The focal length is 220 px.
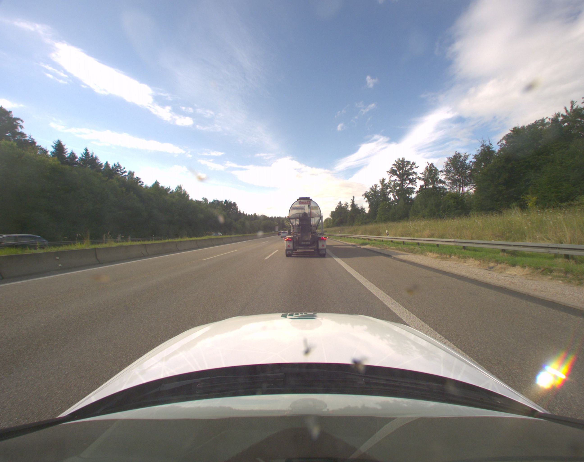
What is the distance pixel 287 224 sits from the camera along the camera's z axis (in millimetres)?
13079

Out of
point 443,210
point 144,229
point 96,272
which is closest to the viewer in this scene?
point 96,272

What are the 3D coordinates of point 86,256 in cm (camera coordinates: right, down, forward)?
(-1015, 130, 1058)

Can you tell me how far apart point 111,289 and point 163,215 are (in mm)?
49773

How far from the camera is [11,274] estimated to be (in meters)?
7.77

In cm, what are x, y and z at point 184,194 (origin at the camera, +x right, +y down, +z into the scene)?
(-3201, -999, 6246)

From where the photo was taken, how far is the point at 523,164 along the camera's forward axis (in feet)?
122

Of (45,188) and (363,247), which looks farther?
(45,188)

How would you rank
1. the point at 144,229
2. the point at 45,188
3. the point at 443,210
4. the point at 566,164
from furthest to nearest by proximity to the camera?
the point at 443,210 > the point at 144,229 > the point at 45,188 > the point at 566,164

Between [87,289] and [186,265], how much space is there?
4235 millimetres

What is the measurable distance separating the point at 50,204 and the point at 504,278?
43130 mm

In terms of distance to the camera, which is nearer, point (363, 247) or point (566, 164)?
point (363, 247)

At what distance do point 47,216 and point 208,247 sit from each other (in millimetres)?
25030

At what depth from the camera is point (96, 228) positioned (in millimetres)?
34127

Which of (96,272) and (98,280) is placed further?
(96,272)

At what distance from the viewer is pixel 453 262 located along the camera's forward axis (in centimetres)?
960

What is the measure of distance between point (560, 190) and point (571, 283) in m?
34.9

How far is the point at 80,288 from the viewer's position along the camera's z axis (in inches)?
239

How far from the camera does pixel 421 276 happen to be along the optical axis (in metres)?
7.01

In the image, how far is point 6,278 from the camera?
758cm

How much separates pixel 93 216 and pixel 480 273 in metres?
46.1

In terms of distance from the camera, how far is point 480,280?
6.49 metres

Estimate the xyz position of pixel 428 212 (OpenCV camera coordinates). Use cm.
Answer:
(3414, -440, 5632)
